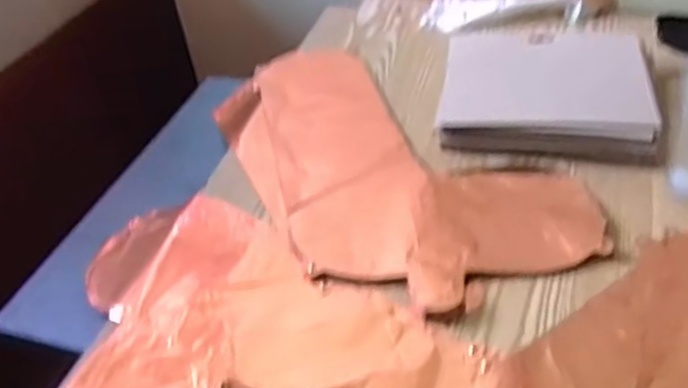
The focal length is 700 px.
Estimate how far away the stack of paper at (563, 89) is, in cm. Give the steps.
Endpoints: (437, 109), (662, 123)
Real size ≈ 22.3 cm
Apparent size = √((662 - 437)² + (123 - 109)²) = 225 px
Distance from the camera = focal length × real size / apparent size = 700 × 22.3 / 225 = 69.4 cm
